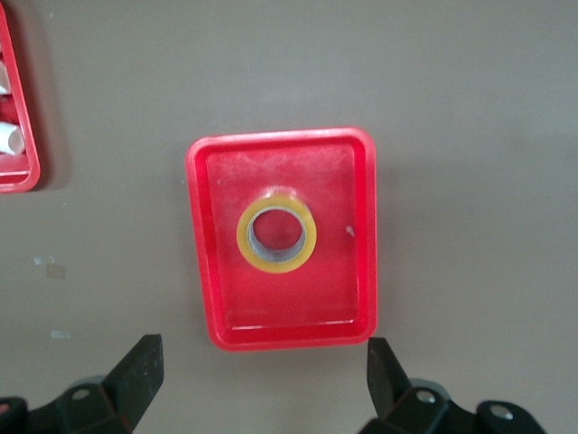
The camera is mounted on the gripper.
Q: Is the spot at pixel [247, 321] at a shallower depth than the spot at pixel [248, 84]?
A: No.
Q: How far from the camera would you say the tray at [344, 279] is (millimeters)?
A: 556
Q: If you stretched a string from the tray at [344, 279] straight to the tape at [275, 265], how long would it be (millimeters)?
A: 125
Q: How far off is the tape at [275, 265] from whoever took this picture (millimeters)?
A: 501
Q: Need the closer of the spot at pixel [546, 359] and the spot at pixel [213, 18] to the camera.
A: spot at pixel [213, 18]
